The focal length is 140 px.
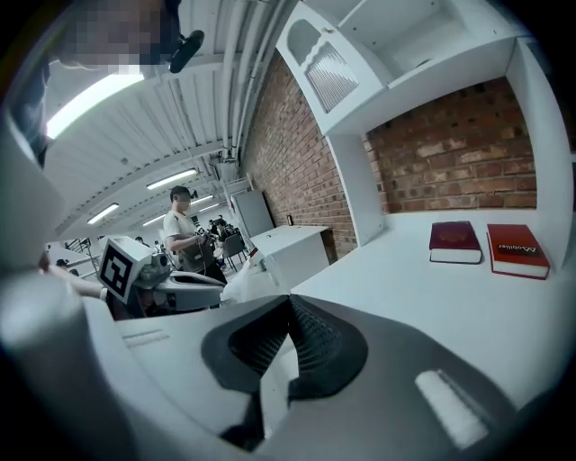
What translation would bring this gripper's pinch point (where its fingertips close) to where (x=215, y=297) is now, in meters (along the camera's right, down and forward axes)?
(-0.098, 0.044, 0.060)

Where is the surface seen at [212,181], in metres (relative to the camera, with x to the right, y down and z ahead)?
(-2.260, -1.396, 3.580)

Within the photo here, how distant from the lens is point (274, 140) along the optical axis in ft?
4.609

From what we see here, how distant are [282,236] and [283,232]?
16.7 centimetres

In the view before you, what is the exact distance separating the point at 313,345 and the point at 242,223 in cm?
236.9

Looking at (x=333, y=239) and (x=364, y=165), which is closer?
(x=364, y=165)

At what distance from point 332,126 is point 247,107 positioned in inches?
70.33

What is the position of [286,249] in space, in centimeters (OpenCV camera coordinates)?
(-2.2, 15.8, 100.8)

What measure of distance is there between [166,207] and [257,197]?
3.608 meters

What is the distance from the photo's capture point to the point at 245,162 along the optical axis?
9.324ft

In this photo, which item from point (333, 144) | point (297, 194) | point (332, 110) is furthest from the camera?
point (297, 194)

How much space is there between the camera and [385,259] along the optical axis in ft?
1.340

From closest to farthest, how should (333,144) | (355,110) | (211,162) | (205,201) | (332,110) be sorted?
(355,110) < (332,110) < (333,144) < (211,162) < (205,201)

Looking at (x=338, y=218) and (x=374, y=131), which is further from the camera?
(x=338, y=218)

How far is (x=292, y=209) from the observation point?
1695 millimetres

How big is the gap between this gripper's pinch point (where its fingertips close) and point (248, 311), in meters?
0.033

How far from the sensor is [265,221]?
242.9cm

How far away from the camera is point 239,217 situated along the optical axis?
2296 mm

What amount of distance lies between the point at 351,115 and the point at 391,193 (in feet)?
1.465

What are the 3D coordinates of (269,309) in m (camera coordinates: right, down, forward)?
(-0.014, 0.055, 0.085)

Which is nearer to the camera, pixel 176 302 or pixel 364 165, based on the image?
pixel 176 302

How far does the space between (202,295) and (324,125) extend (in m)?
0.623

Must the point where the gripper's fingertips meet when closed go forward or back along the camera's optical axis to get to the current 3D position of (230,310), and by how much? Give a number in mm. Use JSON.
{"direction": "back", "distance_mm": 26}

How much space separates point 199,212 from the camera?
3528 mm

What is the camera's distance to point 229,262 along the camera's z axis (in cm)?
317.3

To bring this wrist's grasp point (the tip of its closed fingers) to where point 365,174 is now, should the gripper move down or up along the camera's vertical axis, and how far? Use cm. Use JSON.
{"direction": "up", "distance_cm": 30.6}

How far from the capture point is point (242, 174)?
337.8cm
